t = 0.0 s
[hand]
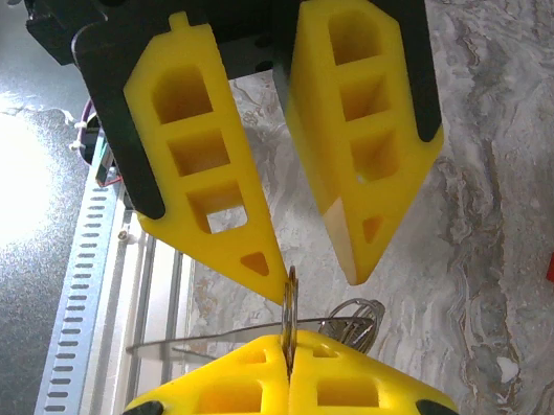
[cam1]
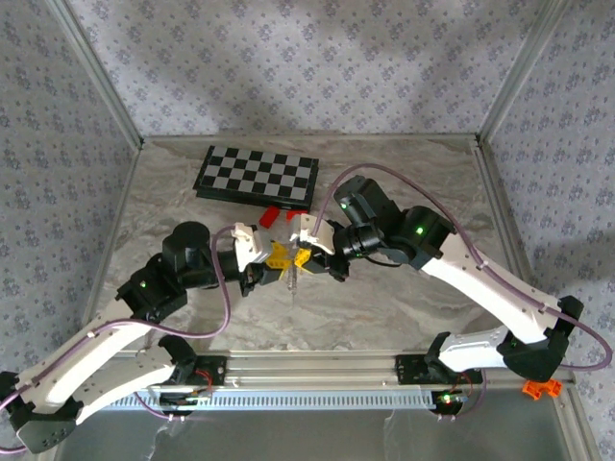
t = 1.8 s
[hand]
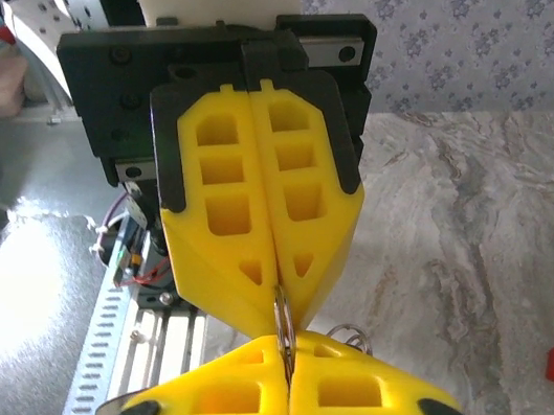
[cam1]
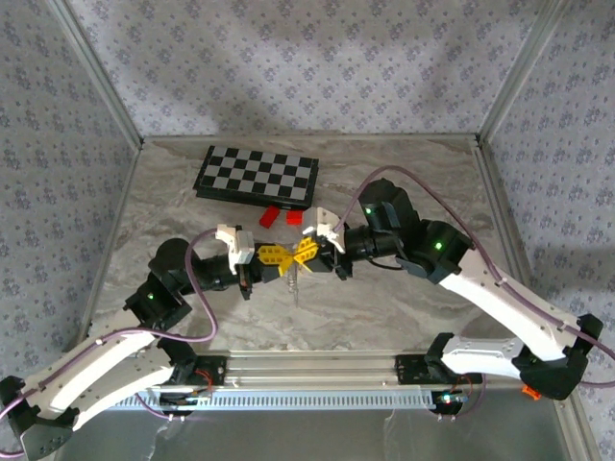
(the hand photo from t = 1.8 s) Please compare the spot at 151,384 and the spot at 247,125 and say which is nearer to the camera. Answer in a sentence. For the spot at 151,384 versus the spot at 247,125, closer to the camera is the spot at 247,125.
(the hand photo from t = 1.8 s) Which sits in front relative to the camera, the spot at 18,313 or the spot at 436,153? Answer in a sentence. Looking at the spot at 18,313 and the spot at 436,153, what sits nearer the lens is the spot at 18,313.
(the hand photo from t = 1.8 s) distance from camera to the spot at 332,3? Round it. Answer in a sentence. Measured from the camera, the spot at 332,3 is 24 in away.
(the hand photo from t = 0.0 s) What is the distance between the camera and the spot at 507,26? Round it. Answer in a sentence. The spot at 507,26 appears at a camera distance of 22 in.
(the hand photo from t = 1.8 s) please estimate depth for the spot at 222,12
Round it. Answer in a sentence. Relative to the camera, the spot at 222,12 sits at a depth of 5 in.
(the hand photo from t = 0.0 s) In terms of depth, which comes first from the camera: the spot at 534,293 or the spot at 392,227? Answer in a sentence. Comparing the spot at 534,293 and the spot at 392,227, the smaller distance from the camera belongs to the spot at 392,227.
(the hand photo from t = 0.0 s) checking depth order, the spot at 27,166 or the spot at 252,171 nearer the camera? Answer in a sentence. In the comparison between the spot at 27,166 and the spot at 252,171, the closer to the camera is the spot at 252,171.
